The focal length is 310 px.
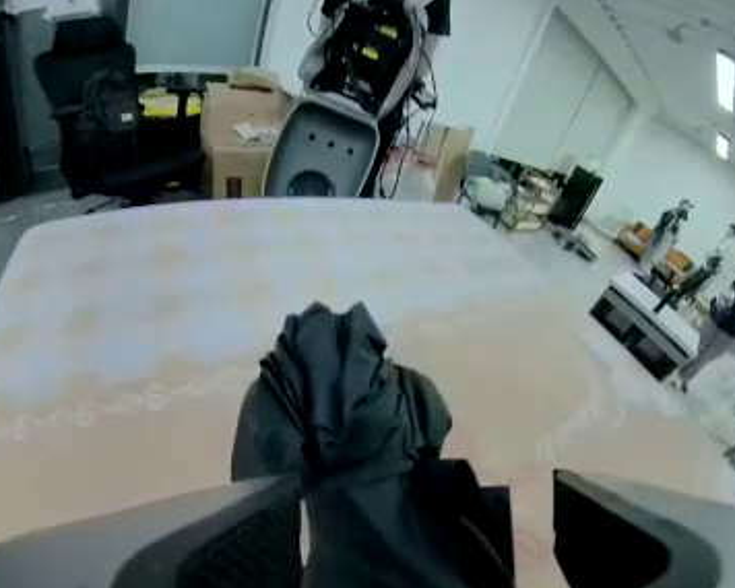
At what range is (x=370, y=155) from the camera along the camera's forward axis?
1081 millimetres

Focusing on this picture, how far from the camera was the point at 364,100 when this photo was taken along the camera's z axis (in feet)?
3.23

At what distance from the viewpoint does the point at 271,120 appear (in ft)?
5.65

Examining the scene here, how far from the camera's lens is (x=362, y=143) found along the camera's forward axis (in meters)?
1.06

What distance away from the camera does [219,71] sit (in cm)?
191.1

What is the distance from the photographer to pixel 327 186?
3.719ft

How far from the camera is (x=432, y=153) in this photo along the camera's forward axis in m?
2.24
